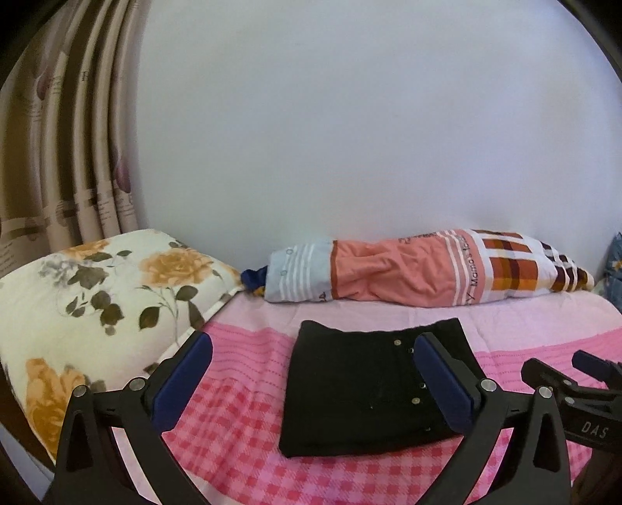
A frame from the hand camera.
(1) Need depth of the white wall at (350, 136) from the camera. Tell me briefly.
Solution: Maybe 0.521 meters.
(2) Point (118, 268) is how far from the camera? Tell me briefly.
Solution: Roughly 0.388 meters from the viewpoint.
(3) Locate a pink checked bed sheet and estimate the distance from the camera (metres).
Solution: (241, 427), 0.240 meters
(4) camera to the black pants distance pls
Tell me briefly.
Solution: 0.261 meters.
